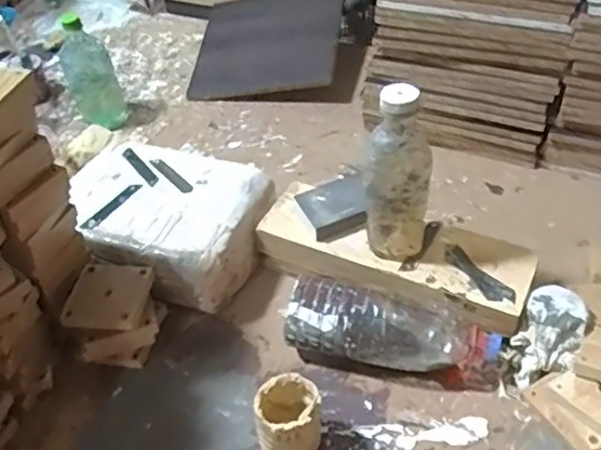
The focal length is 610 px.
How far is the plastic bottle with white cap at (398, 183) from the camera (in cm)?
68.7
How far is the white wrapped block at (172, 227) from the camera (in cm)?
83.7
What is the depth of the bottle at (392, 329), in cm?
70.3
